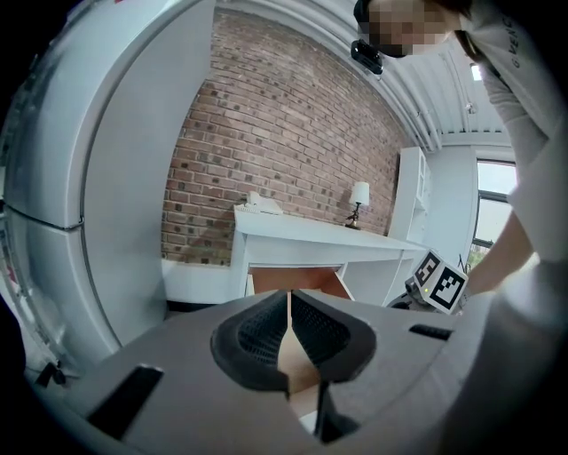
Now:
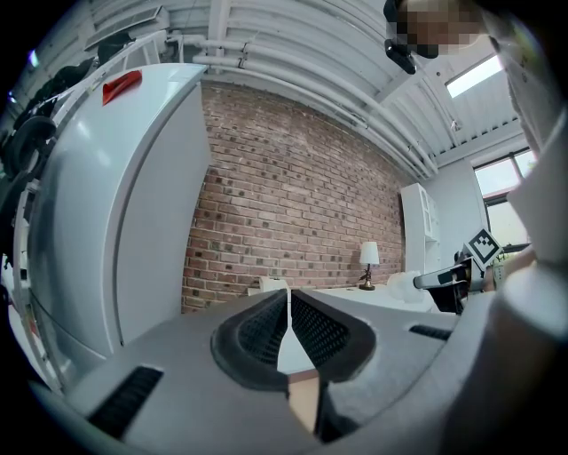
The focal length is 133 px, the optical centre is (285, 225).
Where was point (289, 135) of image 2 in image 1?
[296, 63]
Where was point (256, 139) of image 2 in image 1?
[259, 60]
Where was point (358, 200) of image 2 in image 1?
[358, 143]
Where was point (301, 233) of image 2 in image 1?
[295, 157]
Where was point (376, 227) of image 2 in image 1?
[370, 175]
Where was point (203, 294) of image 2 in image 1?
[186, 209]
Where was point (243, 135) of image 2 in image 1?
[246, 56]
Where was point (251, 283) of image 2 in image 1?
[238, 199]
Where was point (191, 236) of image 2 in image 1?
[178, 147]
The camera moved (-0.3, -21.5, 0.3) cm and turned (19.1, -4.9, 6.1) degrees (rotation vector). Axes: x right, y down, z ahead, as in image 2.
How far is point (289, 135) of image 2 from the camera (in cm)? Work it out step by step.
In image 1: (296, 63)
Lens distortion: too large to triangulate
Depth ≈ 100.7 cm
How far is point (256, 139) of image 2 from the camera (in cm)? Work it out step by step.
In image 1: (259, 60)
Lens distortion: too large to triangulate
Depth ≈ 90.0 cm
